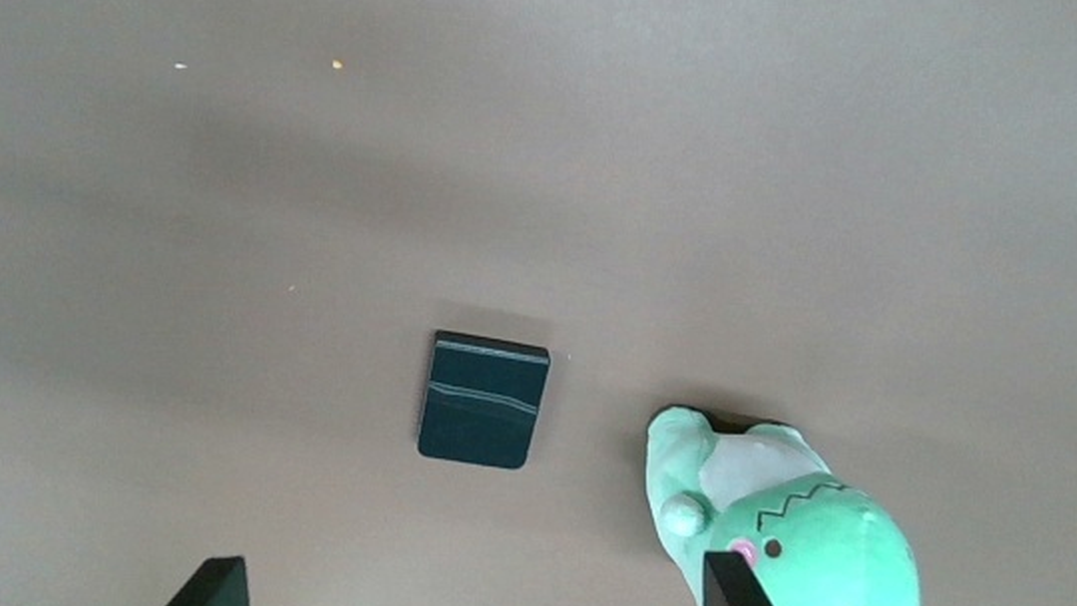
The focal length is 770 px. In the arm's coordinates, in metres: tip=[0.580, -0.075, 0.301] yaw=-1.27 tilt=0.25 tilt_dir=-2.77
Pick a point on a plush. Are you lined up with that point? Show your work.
Plush: pixel (750, 493)
Spot straight below the gripper: (492, 202)
Offset right in the picture: about 0.133 m
Offset up in the picture: about -0.134 m
Picture right, in the arm's axes = (cos(yaw), sin(yaw)) = (cos(-1.27), sin(-1.27)) = (0.296, -0.955)
Picture up, in the arm's axes = (-sin(yaw), cos(yaw)) = (0.955, 0.296)
Move = offset right * picture right + offset up * picture up = 0.133 * (0.296, -0.955) + (-0.134) * (0.955, 0.296) = (-0.089, -0.167) m
New position = tip + move = (0.580, -0.075) + (-0.089, -0.167) = (0.491, -0.242) m
Distance to move = sqrt((-0.089)^2 + (-0.167)^2) = 0.189 m
Lined up (within 0.02 m)? 0.189 >= 0.02, so no
